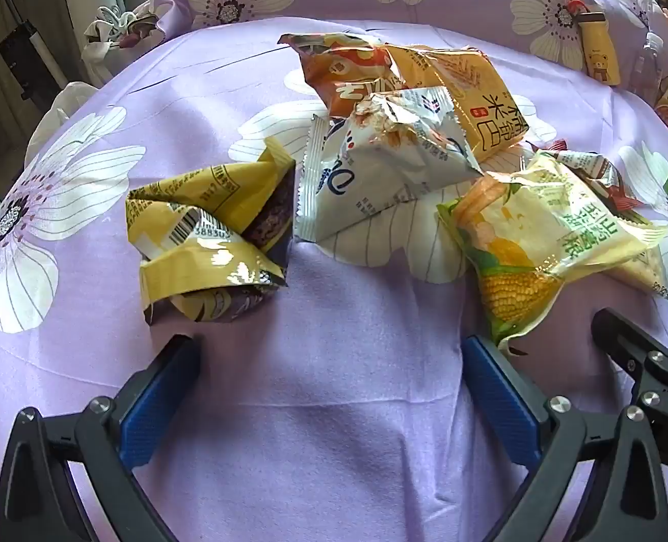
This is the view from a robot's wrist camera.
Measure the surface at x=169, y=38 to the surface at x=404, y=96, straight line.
44.6 centimeters

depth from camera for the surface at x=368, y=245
13.0 centimeters

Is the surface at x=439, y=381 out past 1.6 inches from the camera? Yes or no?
Yes

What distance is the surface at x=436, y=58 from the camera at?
14.0 centimeters

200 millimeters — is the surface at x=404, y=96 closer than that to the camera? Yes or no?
Yes

